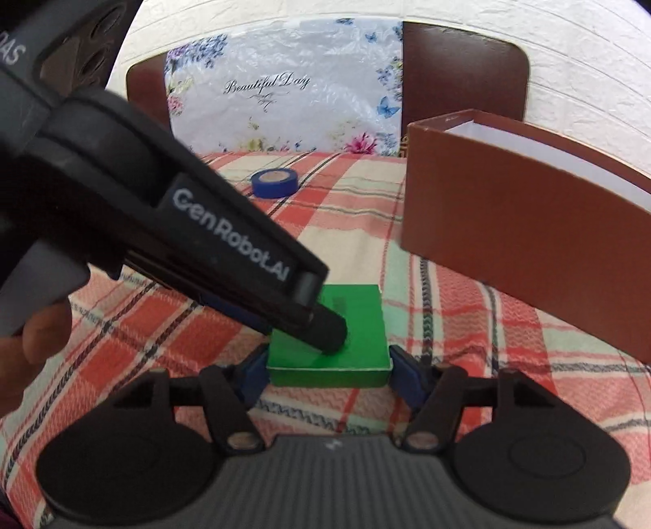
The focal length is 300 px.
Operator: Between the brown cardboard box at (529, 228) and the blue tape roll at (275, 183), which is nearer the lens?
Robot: It's the brown cardboard box.
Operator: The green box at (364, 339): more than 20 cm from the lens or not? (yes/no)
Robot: No
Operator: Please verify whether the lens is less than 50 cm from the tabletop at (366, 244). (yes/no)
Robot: Yes
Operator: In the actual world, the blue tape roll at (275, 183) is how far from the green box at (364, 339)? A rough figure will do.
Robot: Best guess: 24 cm.
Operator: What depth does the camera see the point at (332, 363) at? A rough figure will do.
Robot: About 12 cm from the camera.
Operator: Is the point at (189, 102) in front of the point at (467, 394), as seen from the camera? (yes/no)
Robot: No
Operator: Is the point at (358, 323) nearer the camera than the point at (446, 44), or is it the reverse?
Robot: Should be the point at (358, 323).
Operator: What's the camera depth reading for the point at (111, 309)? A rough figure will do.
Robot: About 18 cm from the camera.
